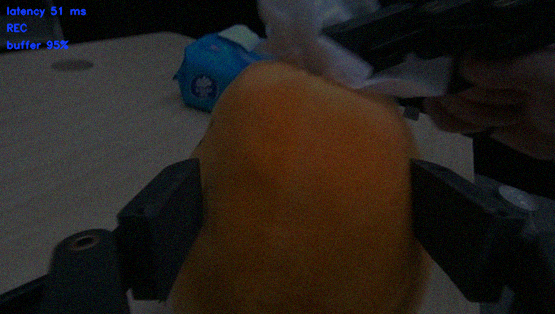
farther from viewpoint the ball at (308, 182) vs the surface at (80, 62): The surface at (80, 62).
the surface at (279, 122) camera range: 10 cm.
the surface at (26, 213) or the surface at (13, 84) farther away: The surface at (13, 84).
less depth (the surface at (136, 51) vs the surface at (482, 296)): The surface at (482, 296).
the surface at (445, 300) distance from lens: 18 cm.
